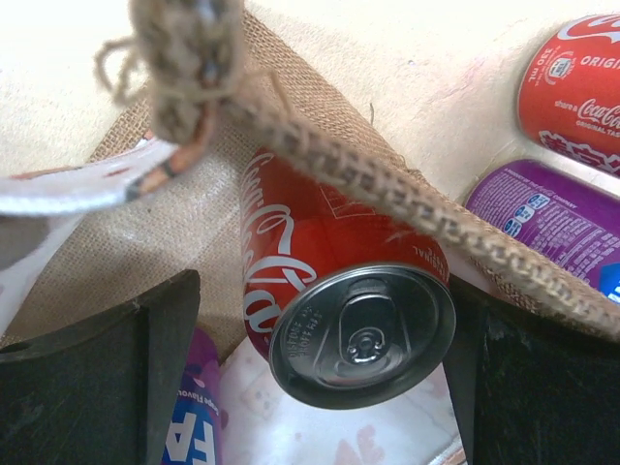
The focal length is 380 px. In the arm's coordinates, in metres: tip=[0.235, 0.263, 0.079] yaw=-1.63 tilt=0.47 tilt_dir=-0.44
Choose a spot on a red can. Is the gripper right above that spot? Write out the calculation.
Red can: pixel (569, 92)
Going straight down, the gripper lands at: (292, 213)
Offset right in the image ~ 0.119 m
Offset up in the image ~ 0.063 m
Image right, in the arm's axes = (cos(yaw), sin(yaw)) = (cos(-1.63), sin(-1.63)) = (-0.059, -0.998)
Image up, in the arm's axes = (-sin(yaw), cos(yaw)) = (0.998, -0.059)
Move = offset right * image right + offset up * image up = 0.119 * (-0.059, -0.998) + 0.063 * (0.998, -0.059) = (0.056, -0.122) m
New position = tip + move = (0.235, 0.263) + (0.056, -0.122) = (0.291, 0.141) m
Distance to move = sqrt(0.056**2 + (-0.122)**2) = 0.134 m
Lined up (within 0.02 m)? 0.134 >= 0.02, so no
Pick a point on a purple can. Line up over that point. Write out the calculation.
Purple can: pixel (565, 218)
Going straight down, the gripper lands at: (292, 213)
Offset right in the image ~ 0.113 m
Offset up in the image ~ 0.013 m
Image right, in the arm's axes = (cos(yaw), sin(yaw)) = (cos(-1.63), sin(-1.63)) = (-0.059, -0.998)
Image up, in the arm's axes = (-sin(yaw), cos(yaw)) = (0.998, -0.059)
Move = offset right * image right + offset up * image up = 0.113 * (-0.059, -0.998) + 0.013 * (0.998, -0.059) = (0.006, -0.114) m
New position = tip + move = (0.235, 0.263) + (0.006, -0.114) = (0.241, 0.149) m
Distance to move = sqrt(0.006**2 + (-0.114)**2) = 0.114 m
Lined up before moving (within 0.02 m)? 0.114 >= 0.02, so no
